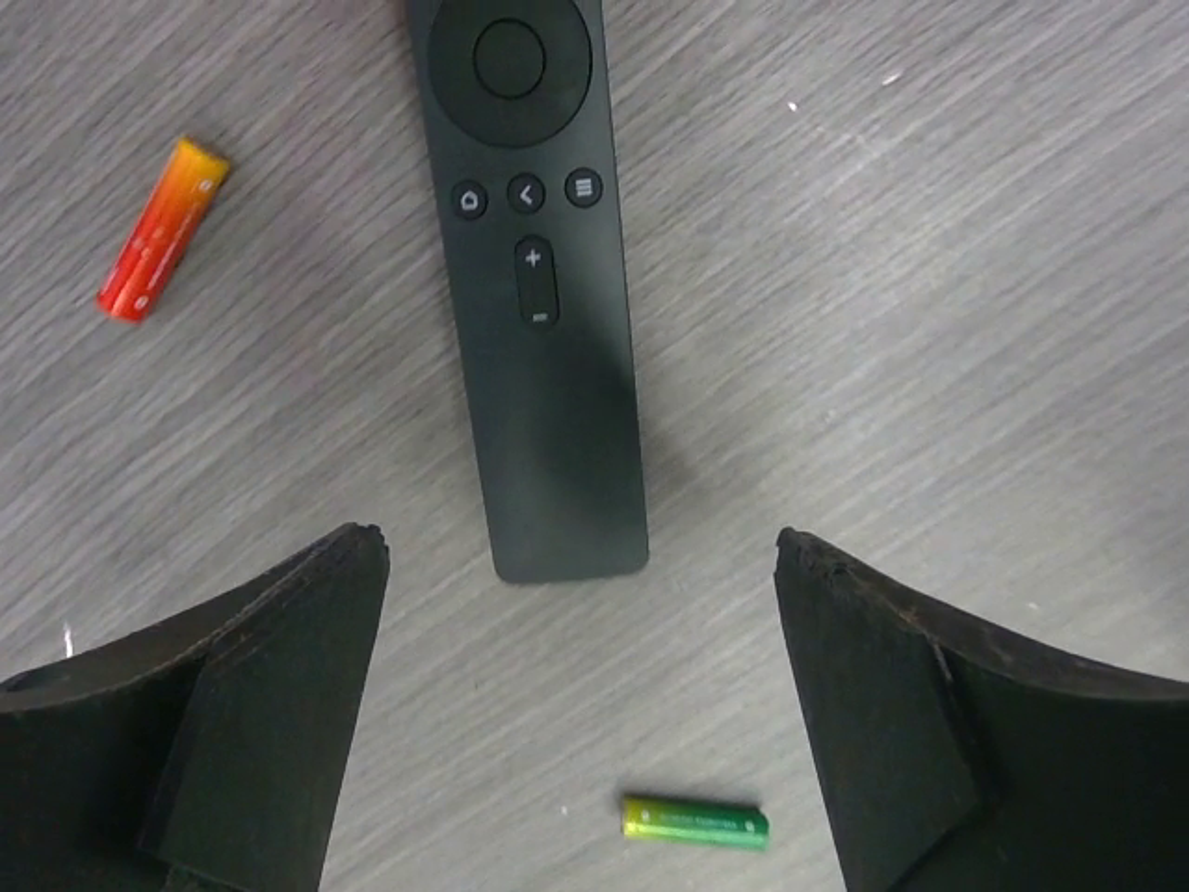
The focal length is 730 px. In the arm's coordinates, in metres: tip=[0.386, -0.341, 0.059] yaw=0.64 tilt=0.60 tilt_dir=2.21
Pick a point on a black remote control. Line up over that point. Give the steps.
Black remote control: at (539, 279)
Where the gripper would land: (580, 500)
Offset right in the image ≈ -0.008 m
Offset up in the image ≈ 0.051 m
Image right, in the arm's axes = (cos(yaw), sin(yaw)) = (cos(0.64), sin(0.64)) = (0.802, 0.597)
Image up, in the arm's axes = (-sin(yaw), cos(yaw)) = (-0.597, 0.802)
Move = offset right · image right + offset up · image up = -0.008 · (0.802, 0.597) + 0.051 · (-0.597, 0.802) = (-0.037, 0.036) m
Target = tip + move = (0.386, -0.341) + (-0.037, 0.036) = (0.349, -0.305) m
Length of the move = √((-0.037)² + 0.036²) = 0.052 m
Lined up already (within 0.02 m)? 0.052 ≥ 0.02, so no
